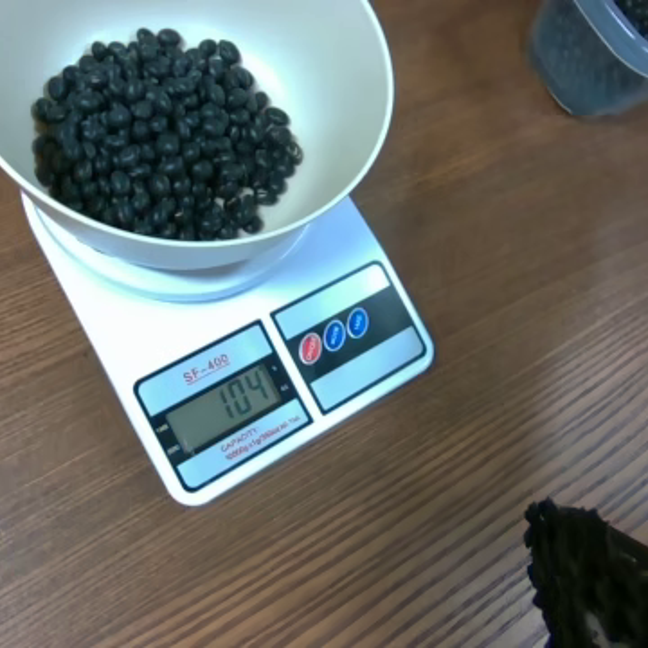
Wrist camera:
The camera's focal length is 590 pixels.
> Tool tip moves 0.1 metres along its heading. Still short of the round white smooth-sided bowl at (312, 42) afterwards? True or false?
True.
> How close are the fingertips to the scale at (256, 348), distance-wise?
Around 0.18 metres.
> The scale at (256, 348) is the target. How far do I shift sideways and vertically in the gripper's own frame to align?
Left: 0.01 metres, down: 0.06 metres.
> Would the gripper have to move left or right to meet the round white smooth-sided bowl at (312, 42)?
Right.
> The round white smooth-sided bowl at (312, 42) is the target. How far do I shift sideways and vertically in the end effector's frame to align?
Right: 0.02 metres, up: 0.07 metres.
